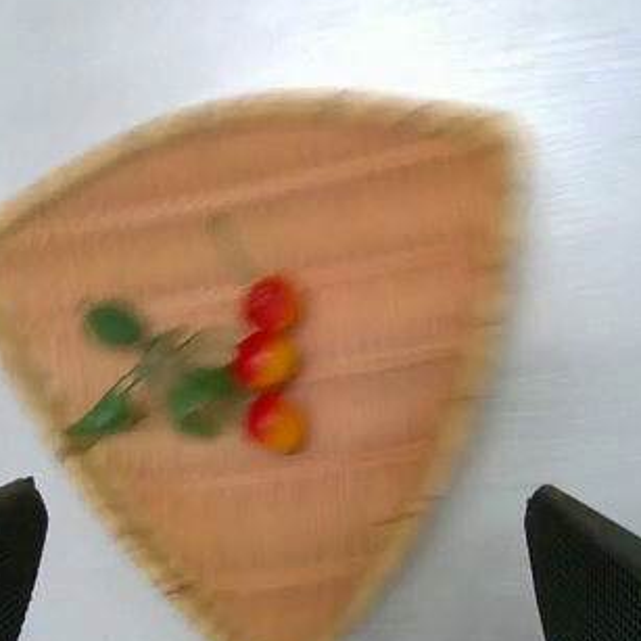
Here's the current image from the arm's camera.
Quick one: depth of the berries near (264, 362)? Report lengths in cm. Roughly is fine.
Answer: 34 centimetres.
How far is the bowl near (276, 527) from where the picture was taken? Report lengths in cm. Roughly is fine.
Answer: About 35 centimetres.
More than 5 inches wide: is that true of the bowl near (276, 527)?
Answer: Yes
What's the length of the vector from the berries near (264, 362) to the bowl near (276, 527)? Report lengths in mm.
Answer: About 70 millimetres apart.
